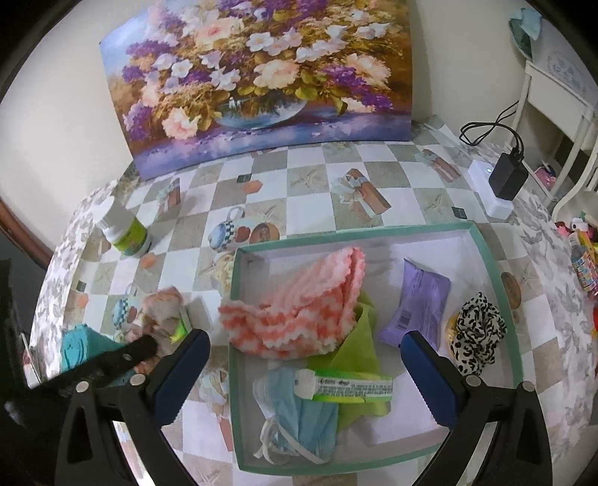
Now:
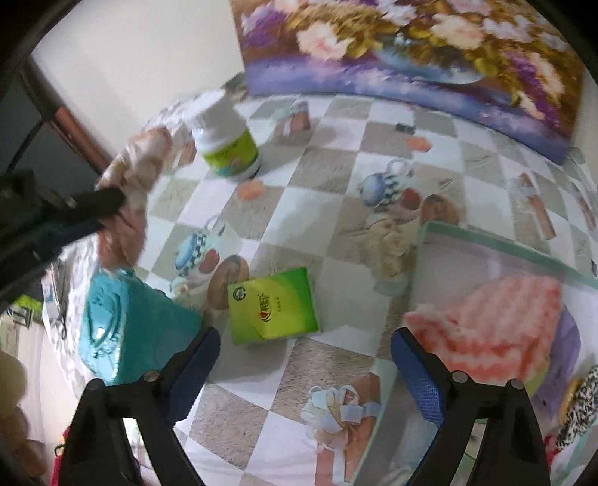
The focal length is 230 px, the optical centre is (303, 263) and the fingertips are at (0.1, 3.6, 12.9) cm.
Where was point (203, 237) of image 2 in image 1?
[126, 300]
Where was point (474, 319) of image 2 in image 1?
[282, 299]
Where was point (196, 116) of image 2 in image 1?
[101, 220]
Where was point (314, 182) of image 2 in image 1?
[183, 243]
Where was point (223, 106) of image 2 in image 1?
[115, 209]
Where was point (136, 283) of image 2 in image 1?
[90, 331]
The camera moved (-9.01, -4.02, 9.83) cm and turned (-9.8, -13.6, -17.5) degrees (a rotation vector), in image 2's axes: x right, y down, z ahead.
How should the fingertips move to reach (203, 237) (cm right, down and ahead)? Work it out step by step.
In image 1: (126, 300)
Lens distortion: too large to triangulate
Estimated depth ~ 22.7 cm
Right of the camera ~ -10.6 cm
Down from the camera ~ -2.8 cm
From the fingertips = (right, down, depth) - fingertips = (-10.6, -2.8, 22.7) - (0.1, 3.6, 12.9) = (-10.7, -6.4, 9.8) cm
Between the fingers? no
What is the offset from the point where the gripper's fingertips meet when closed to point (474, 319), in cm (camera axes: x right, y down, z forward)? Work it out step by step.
In image 1: (282, 299)
Lens distortion: too large to triangulate
Estimated depth ~ 12.3 cm
Right of the camera ~ 11.8 cm
Down from the camera ~ 3.9 cm
From the fingertips = (right, down, depth) - fingertips = (11.8, 3.9, 12.3) - (0.1, 3.6, 12.9) = (11.7, 0.3, -0.6) cm
Between the fingers? no
